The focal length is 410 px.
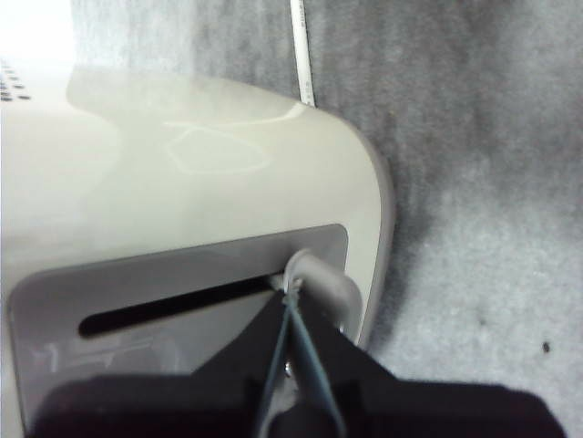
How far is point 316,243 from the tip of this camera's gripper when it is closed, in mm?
21

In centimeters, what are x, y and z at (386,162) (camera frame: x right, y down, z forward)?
(3.7, -2.3, 17.3)

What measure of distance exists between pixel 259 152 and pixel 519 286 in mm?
99

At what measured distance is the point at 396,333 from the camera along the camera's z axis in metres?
0.185

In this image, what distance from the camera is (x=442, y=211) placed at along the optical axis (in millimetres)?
158

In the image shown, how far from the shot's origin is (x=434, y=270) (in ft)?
0.542

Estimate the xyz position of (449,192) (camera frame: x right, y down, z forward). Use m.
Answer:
(0.057, -0.010, 0.155)

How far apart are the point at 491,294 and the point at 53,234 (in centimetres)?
13.9

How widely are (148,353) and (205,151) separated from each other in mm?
62

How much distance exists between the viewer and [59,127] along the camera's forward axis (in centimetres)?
11.4

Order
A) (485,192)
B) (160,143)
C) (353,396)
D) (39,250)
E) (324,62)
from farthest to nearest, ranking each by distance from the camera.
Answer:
1. (324,62)
2. (485,192)
3. (160,143)
4. (39,250)
5. (353,396)

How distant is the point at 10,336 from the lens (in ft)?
0.304

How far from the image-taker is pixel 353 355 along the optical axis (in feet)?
0.293

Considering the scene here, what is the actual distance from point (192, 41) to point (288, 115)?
0.157 metres

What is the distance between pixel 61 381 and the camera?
0.337 feet

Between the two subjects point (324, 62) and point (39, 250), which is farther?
point (324, 62)

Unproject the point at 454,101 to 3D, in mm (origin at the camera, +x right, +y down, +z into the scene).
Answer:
(56, -42, 148)

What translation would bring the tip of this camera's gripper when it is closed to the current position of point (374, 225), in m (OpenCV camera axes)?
(0.030, -0.023, 0.030)

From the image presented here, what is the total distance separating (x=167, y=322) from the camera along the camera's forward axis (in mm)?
118

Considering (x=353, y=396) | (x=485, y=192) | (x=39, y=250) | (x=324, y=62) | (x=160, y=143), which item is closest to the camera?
(x=353, y=396)

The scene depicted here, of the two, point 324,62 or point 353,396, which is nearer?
point 353,396

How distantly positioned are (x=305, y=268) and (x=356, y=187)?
43mm

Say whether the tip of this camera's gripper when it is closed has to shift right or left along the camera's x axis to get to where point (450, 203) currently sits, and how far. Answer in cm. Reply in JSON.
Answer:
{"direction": "right", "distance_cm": 5.7}

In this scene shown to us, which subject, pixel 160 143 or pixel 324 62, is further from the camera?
pixel 324 62

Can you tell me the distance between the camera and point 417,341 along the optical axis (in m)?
0.177

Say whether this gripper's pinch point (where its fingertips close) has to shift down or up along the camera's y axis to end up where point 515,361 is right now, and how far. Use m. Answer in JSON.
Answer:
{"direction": "down", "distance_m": 0.025}

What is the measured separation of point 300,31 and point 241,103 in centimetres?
5.9
